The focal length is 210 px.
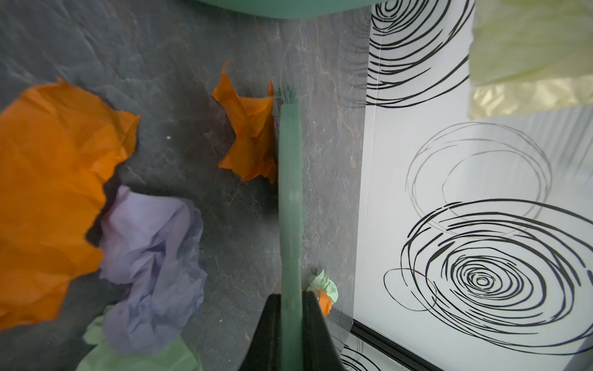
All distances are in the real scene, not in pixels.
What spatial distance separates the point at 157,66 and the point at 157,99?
1.4 cm

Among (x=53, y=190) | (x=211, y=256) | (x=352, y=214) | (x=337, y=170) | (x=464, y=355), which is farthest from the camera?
(x=464, y=355)

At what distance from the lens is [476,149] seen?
34.6 centimetres

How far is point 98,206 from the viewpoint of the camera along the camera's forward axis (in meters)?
0.082

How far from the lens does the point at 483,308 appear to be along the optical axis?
0.428 meters

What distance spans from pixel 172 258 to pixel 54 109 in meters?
0.065

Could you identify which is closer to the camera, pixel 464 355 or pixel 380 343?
pixel 464 355

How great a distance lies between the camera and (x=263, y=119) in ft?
0.509

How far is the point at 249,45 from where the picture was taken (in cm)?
14.2

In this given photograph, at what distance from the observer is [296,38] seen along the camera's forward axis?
181 mm

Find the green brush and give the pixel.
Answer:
(289,161)

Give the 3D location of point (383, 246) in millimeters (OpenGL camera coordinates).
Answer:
(228, -141, -506)

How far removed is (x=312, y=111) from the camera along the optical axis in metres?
0.225

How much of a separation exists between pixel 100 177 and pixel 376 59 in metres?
0.425

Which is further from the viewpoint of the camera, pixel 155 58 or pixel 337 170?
pixel 337 170

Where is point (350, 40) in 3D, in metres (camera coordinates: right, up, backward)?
(0.079, 0.174, -0.268)

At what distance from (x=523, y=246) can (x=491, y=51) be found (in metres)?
0.435

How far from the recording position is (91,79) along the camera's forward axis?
0.274 ft
